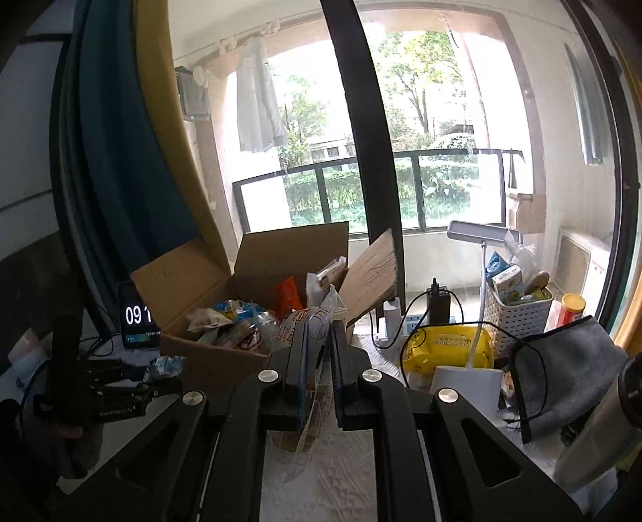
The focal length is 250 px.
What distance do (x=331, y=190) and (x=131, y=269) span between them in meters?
1.59

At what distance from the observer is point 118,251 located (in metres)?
0.55

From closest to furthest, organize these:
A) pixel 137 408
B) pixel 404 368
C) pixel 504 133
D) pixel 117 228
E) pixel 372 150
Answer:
pixel 137 408 < pixel 404 368 < pixel 372 150 < pixel 117 228 < pixel 504 133

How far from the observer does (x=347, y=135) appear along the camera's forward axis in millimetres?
1687

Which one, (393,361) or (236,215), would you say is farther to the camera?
(236,215)

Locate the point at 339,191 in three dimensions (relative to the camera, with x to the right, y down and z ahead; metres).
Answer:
(0.174, -0.557, 1.876)

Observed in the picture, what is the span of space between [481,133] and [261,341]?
2084 mm

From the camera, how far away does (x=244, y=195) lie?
2.08 meters

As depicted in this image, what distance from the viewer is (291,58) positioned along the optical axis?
4.683 ft

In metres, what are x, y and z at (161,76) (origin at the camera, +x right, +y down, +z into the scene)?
(-0.317, -0.376, 0.316)

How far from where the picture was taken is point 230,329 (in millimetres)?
390

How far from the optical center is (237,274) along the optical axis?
542mm

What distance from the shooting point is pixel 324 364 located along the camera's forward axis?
4.88 inches

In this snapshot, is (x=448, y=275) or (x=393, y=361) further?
(x=448, y=275)

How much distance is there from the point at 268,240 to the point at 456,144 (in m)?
1.77

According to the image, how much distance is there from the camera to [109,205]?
0.47m

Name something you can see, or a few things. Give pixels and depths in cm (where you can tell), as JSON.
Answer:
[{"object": "grey cloth", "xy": [570, 374]}, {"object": "white basket", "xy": [518, 317], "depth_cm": 25.5}, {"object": "yellow pack", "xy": [445, 349], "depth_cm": 29.3}]

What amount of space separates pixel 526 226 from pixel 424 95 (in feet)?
4.27
